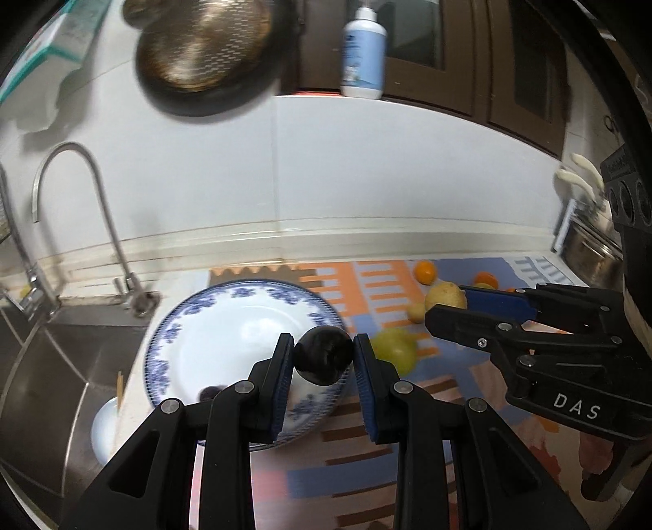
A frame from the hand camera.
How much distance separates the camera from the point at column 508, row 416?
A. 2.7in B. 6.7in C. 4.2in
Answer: B.
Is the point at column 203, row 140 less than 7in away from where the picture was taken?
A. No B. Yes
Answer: A.
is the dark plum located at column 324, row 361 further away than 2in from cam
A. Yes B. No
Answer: A.
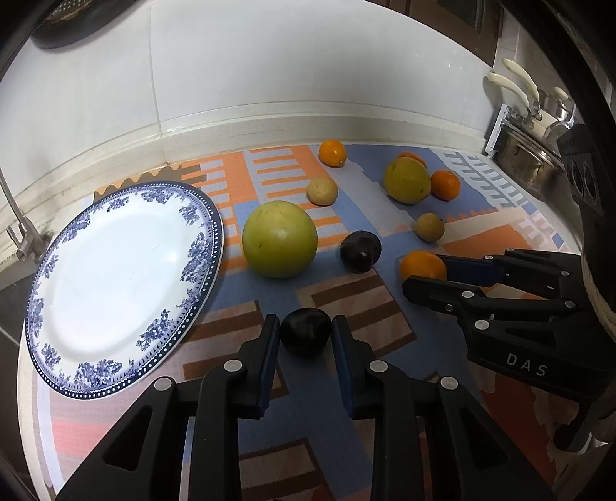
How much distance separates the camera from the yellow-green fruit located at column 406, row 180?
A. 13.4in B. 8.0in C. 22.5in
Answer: B.
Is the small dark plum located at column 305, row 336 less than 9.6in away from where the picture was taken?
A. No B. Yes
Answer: B.
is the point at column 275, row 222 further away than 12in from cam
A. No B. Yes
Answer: A.
